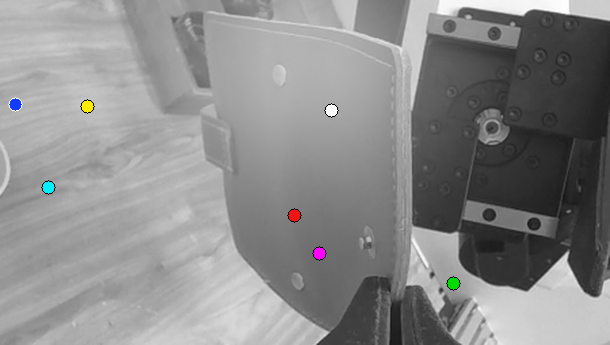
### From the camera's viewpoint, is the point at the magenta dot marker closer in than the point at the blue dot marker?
Yes

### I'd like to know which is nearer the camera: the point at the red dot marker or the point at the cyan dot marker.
point at the red dot marker

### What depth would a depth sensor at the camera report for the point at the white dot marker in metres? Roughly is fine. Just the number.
0.15

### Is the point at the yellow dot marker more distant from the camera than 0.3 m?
Yes

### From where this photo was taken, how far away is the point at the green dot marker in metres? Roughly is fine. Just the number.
0.95

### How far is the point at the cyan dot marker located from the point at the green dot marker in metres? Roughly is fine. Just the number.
0.66

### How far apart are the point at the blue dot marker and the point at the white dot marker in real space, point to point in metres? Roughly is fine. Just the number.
0.44

